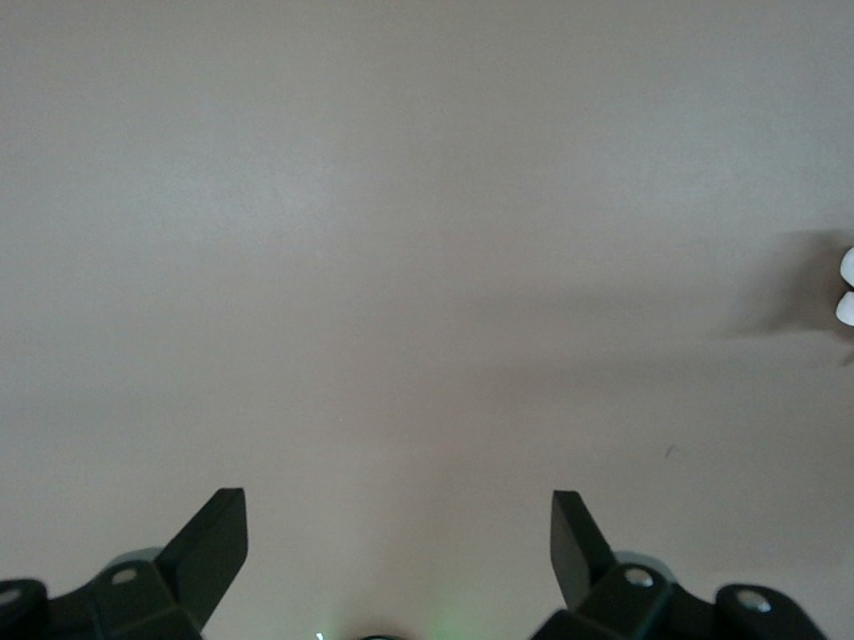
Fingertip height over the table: 45.9 centimetres
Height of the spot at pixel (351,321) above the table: 0.0 centimetres
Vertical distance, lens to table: 61.0 centimetres
